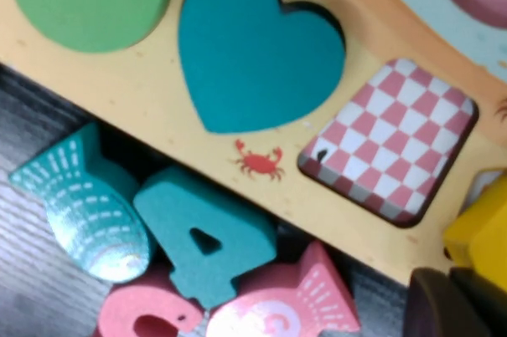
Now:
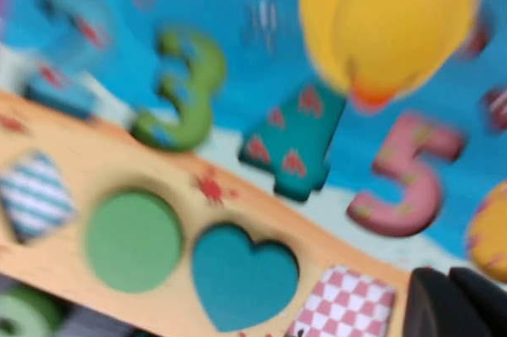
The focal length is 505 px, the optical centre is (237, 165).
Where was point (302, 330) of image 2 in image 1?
[324, 151]
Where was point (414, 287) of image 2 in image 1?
on the gripper
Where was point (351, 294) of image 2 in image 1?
[409, 109]
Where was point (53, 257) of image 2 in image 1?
out of view
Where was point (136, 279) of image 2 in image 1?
[91, 33]
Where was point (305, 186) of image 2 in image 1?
out of view
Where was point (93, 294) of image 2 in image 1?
[26, 52]
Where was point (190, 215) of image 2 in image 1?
out of view
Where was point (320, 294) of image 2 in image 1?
[363, 103]
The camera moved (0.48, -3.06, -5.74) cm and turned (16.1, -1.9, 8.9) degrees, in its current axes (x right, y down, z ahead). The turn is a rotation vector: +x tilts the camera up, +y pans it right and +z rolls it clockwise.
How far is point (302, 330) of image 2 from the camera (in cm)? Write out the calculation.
Same point in image 1: (324, 151)
Lens distortion: small
Corrected for the turn = (324, 151) rotated by (-16.1, 1.9, -8.9) degrees = (352, 280)
Shift in x = 352 − 302 = 50 px
Pixels from centre = 352 − 237 = 115 px
Depth = (focal length × move right − pixels from centre × move ahead) / shift = (505 × 0.48 − 115 × (-5.74)) / 50 = (242.4 − (-660.1)) / 50 = 902.5 / 50 = 18.1 cm
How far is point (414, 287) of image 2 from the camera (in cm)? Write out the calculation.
Same point in image 1: it moves with the camera, so can't triangulate
Estimated depth ≈ 10.9 cm
